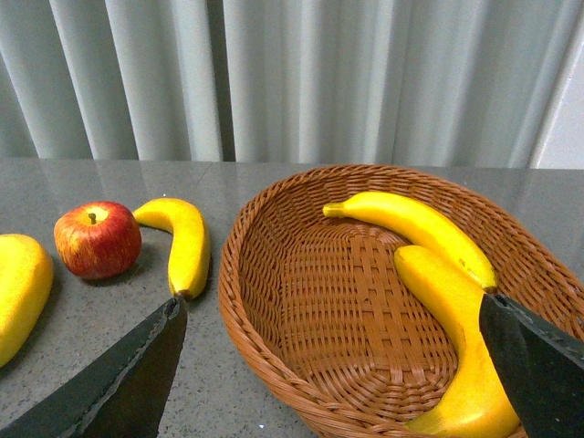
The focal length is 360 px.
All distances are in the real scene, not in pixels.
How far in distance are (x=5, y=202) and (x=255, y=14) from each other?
0.450 meters

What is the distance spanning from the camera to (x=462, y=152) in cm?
63.9

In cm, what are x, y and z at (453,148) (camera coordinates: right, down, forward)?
(28.0, -13.2, 63.2)

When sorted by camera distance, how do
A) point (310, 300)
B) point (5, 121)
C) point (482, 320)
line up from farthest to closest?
point (5, 121)
point (310, 300)
point (482, 320)

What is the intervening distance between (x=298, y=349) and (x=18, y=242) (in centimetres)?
28.4

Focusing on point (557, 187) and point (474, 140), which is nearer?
point (557, 187)

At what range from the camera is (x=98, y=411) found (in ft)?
0.201

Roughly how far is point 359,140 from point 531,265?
41.1 cm

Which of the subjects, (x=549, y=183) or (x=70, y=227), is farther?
(x=549, y=183)

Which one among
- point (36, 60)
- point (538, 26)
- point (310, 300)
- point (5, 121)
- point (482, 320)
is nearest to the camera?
point (482, 320)

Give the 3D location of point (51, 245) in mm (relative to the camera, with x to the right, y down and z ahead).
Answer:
(-273, 24, 407)

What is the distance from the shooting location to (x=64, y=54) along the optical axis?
1.946 feet

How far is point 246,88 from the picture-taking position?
58.9cm

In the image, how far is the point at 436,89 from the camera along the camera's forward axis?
59.4 centimetres

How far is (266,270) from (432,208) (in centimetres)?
20.0

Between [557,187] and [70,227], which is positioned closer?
[70,227]

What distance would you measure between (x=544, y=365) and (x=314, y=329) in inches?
8.59

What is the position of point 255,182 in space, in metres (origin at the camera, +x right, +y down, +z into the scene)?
(-0.059, -0.064, 0.562)

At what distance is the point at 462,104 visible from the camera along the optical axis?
590 mm

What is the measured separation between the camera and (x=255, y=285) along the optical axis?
0.294 m

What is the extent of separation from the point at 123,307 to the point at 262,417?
16.4 centimetres

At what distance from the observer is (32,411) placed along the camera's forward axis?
6.1 centimetres

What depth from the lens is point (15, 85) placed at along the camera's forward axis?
0.593 m
